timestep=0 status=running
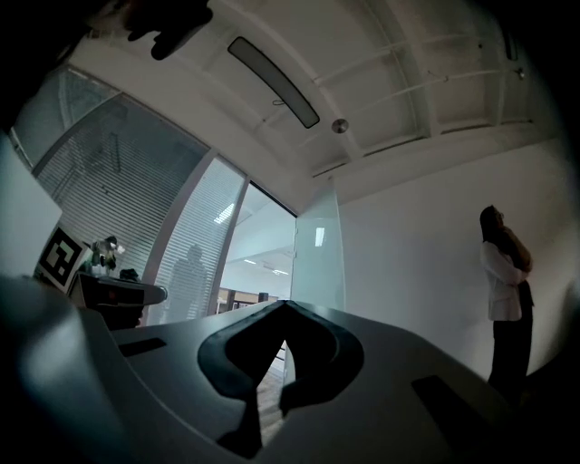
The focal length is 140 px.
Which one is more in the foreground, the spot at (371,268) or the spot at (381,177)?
The spot at (371,268) is nearer.
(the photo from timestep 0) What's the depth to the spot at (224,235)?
It's roughly 1.07m from the lens.
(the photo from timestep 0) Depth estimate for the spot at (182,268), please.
About 0.78m.
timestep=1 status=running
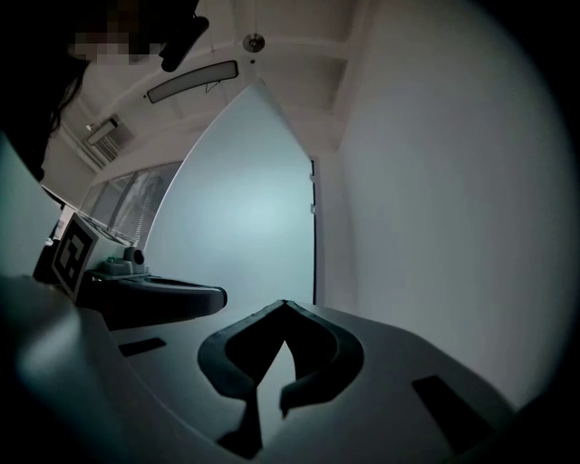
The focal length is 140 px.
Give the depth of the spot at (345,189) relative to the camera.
That's 1.16m.
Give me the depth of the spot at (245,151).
Somewhere near 0.46m.
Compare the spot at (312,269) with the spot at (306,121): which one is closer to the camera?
Should be the spot at (312,269).
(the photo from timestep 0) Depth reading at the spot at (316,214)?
I'd say 1.41m.
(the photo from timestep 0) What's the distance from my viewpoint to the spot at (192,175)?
0.94m.
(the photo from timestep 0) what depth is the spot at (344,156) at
2.33m, roughly.
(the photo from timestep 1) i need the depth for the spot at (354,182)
0.97m from the camera.
